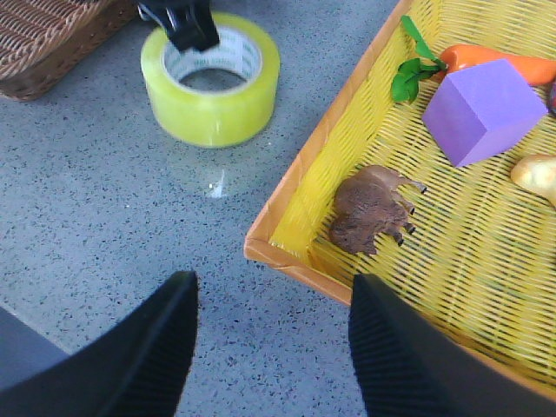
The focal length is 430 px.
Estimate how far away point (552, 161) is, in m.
0.35
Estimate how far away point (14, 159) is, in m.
0.35
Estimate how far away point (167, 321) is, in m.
0.09
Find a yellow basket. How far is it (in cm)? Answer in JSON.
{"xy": [475, 268], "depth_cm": 32.5}
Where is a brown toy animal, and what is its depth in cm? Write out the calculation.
Location: (369, 206)
Edges: (334, 200), (409, 222)
Apparent size = √((409 − 334)² + (222 − 200)²) = 78 px
Actual size ≈ 5.7 cm
Depth = focal length × actual size / apparent size = 430 × 5.7 / 78 = 31.4 cm
